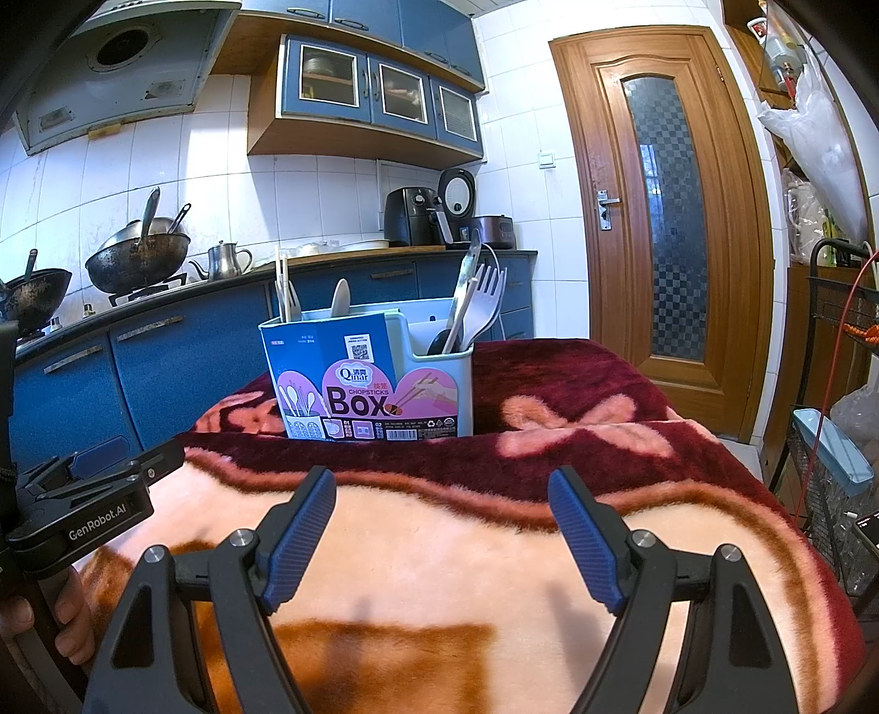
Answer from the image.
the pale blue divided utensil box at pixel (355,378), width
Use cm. That'd be about 12.7 cm.
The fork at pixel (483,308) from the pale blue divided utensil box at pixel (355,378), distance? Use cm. Straight line: 11.9 cm.
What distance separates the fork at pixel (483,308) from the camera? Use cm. 27.4 cm from the camera.
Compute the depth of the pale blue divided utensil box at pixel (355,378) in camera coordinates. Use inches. About 10.4 in.
